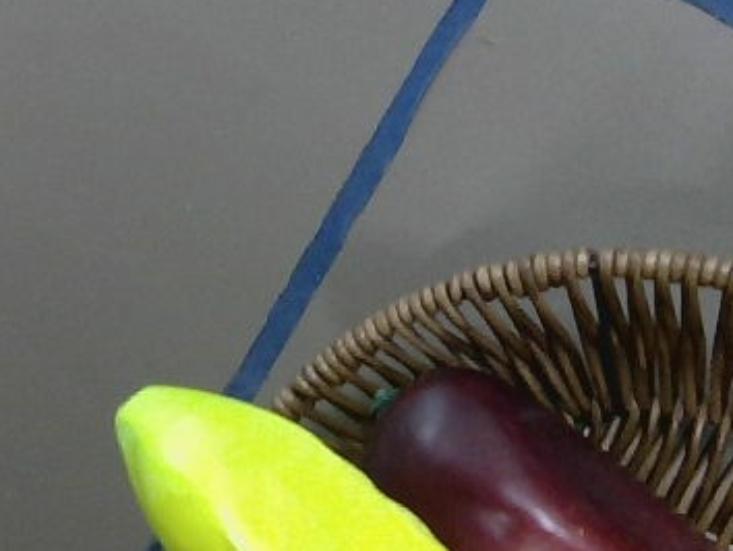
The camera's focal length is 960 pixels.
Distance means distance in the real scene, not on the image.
point (667, 90) / point (394, 102) distance = 0.079 meters
camera proximity point (104, 54) vs point (549, 436) = point (549, 436)
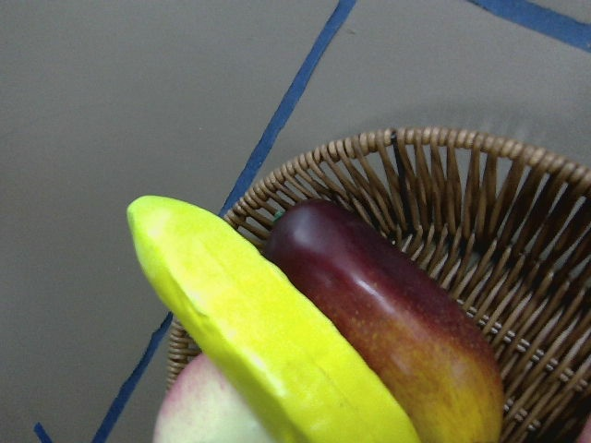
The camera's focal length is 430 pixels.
point (189, 310) / point (180, 21) distance = 0.218 meters
camera proximity point (331, 51) vs point (180, 21) = point (331, 51)
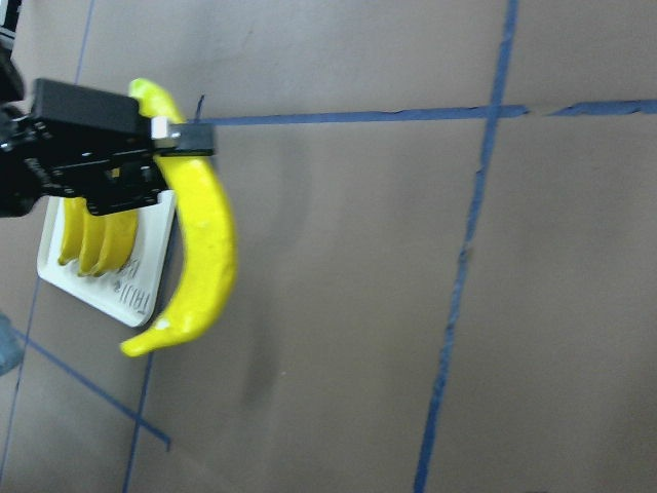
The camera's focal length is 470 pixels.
point (270, 271) / point (574, 478) distance = 0.327 meters
camera proximity point (270, 271) vs point (517, 375) = point (517, 375)
